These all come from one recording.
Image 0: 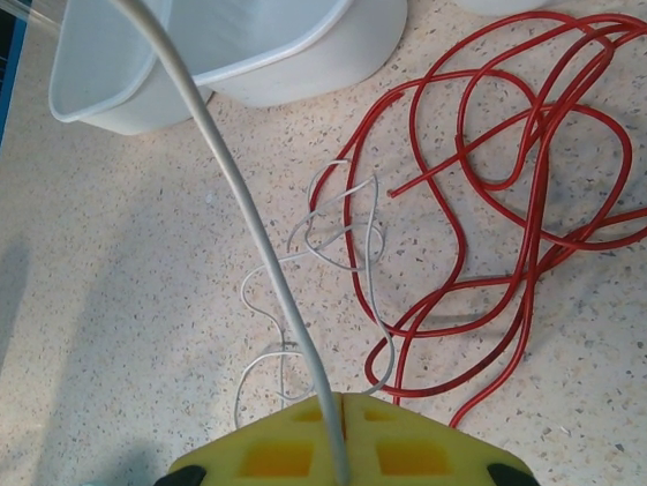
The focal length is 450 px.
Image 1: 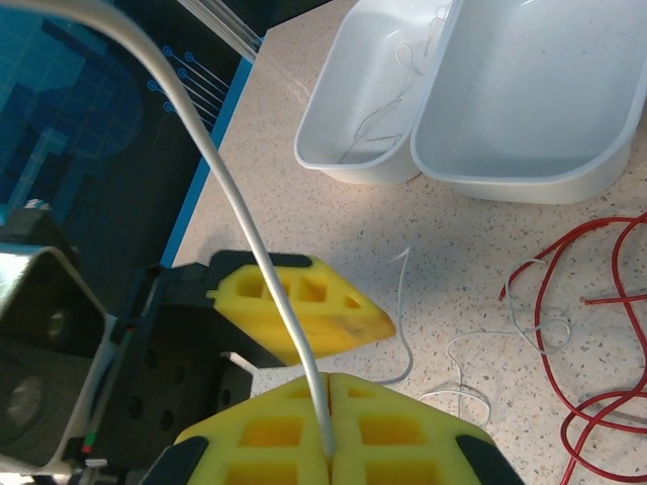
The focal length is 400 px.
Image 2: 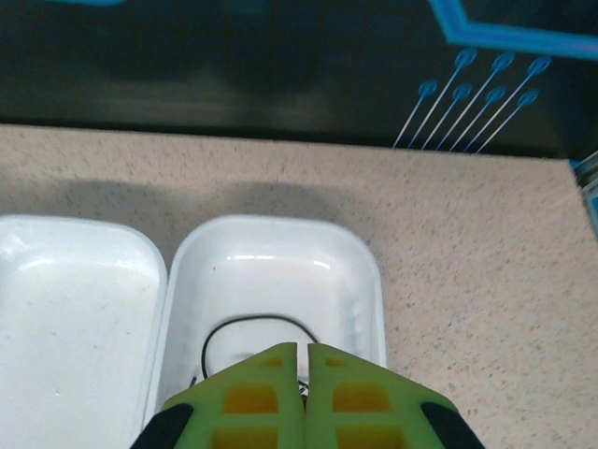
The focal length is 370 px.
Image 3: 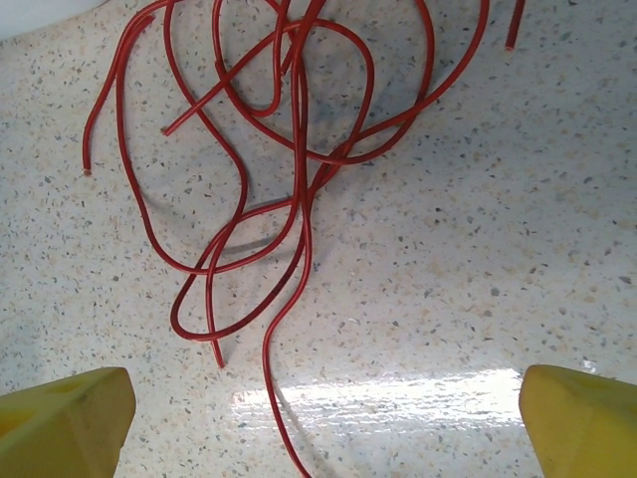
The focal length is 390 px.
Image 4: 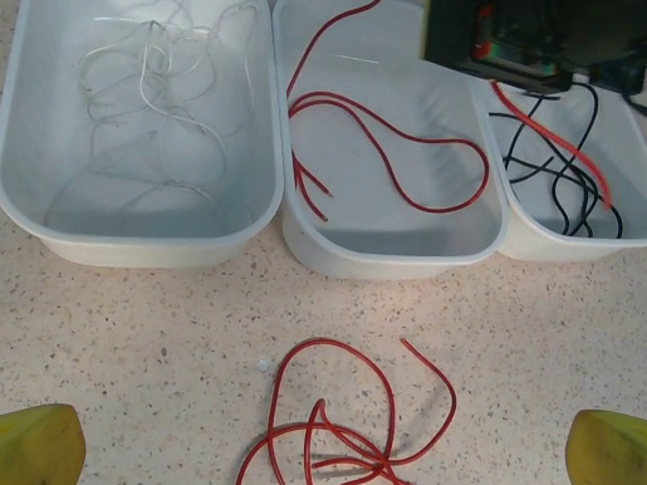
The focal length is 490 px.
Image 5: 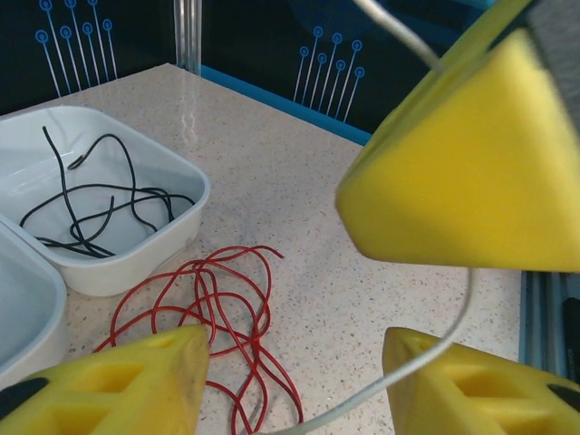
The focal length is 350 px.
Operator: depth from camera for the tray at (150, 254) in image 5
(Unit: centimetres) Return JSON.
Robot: {"value_cm": 30.6}
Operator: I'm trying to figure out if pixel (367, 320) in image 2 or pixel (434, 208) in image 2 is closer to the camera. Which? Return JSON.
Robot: {"value": "pixel (367, 320) in image 2"}
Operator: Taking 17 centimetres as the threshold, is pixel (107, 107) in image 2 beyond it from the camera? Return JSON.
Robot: {"value": true}
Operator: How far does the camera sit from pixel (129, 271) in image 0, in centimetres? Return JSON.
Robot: {"value_cm": 38.8}
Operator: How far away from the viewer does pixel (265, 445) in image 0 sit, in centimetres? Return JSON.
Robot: {"value_cm": 7.2}
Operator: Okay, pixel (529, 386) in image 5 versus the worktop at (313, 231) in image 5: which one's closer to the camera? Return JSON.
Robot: {"value": "pixel (529, 386) in image 5"}
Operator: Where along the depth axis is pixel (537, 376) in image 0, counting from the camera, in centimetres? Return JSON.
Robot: {"value_cm": 19.0}
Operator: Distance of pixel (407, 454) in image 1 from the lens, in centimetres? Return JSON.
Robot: {"value_cm": 5.9}
